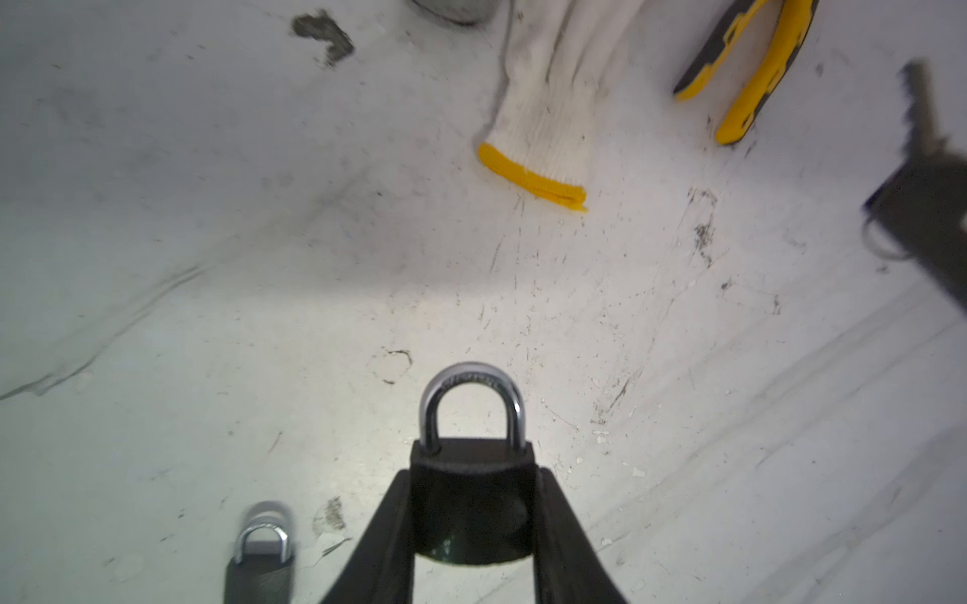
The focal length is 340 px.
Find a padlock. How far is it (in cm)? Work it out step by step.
Pixel: (471, 492)
Edge pixels: (410, 461), (536, 466)
Apparent size = sqrt((536 - 410)^2 + (466 - 461)^2) = 126 px
True size: about 3.1 cm
Depth = focal length * true size / apparent size = 340 * 3.1 / 126 = 8.4 cm
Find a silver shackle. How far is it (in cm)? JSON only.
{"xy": [458, 374], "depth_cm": 8.2}
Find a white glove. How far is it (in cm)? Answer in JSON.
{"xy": [565, 45], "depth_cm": 18.5}
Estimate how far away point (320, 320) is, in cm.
18.6
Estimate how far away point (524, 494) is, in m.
0.08
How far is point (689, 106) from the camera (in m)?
0.22
